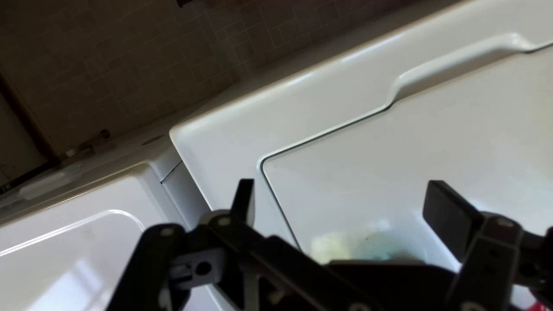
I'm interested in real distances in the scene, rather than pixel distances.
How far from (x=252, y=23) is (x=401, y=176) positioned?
3.229 feet

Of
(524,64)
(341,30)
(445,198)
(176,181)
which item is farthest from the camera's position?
(341,30)

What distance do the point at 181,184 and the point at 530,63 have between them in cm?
47.6

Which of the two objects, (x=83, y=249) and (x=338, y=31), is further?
(x=338, y=31)

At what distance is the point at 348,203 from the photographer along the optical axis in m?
0.418

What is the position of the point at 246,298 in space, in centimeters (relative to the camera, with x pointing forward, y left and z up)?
(9.8, 1.0, -4.4)

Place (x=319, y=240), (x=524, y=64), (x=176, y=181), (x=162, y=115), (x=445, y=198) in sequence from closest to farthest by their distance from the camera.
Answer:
(x=445, y=198), (x=524, y=64), (x=319, y=240), (x=176, y=181), (x=162, y=115)

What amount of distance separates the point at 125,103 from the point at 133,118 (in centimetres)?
6.6

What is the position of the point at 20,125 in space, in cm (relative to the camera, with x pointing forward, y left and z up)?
(141.1, 115.0, 13.9)

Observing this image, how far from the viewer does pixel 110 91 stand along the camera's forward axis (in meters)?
1.315

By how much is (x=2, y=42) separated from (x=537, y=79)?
1730 mm

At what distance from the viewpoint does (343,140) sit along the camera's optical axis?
0.388 meters

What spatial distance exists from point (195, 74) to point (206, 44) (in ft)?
0.406

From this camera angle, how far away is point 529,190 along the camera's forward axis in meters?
0.397

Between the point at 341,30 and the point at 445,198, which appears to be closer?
the point at 445,198

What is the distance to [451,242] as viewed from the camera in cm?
13.5

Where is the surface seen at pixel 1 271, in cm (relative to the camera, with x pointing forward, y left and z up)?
(47.7, 41.6, -17.2)

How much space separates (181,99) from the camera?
4.292 feet

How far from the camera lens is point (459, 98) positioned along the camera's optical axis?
1.183ft

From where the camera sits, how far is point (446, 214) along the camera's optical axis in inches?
5.45

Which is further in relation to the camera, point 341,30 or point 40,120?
point 40,120

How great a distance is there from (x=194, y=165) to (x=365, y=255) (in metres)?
0.266

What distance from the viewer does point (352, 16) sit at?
1173mm
